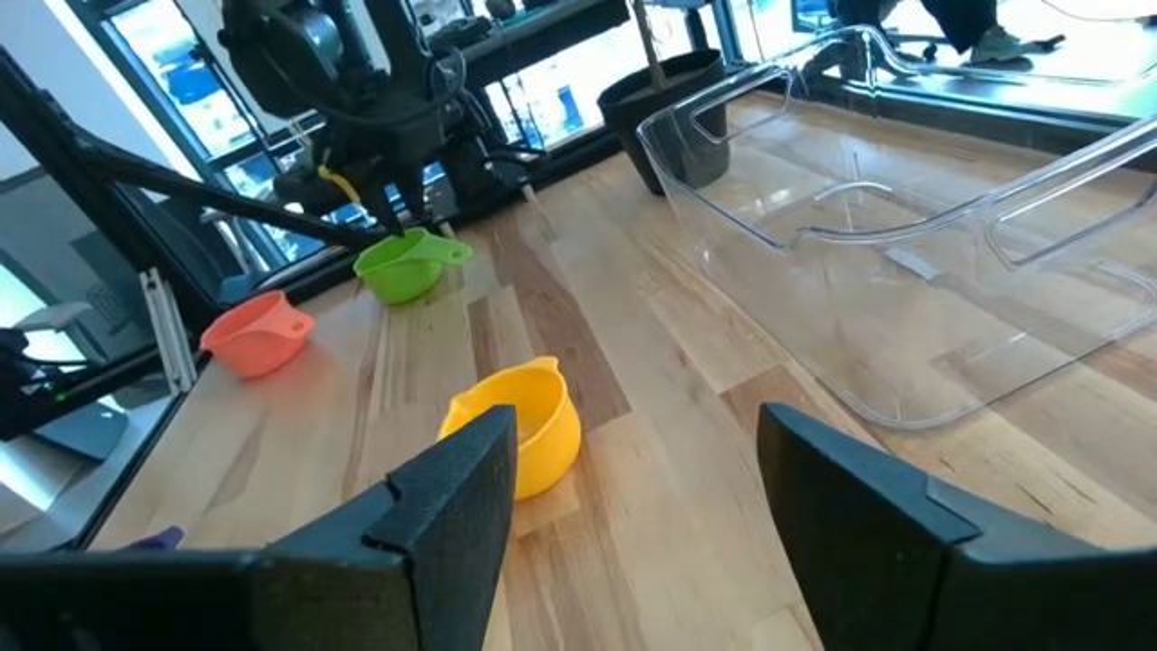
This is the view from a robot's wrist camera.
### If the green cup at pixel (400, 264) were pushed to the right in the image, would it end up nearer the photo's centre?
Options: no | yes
yes

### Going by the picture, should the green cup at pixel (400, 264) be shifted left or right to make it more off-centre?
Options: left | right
left

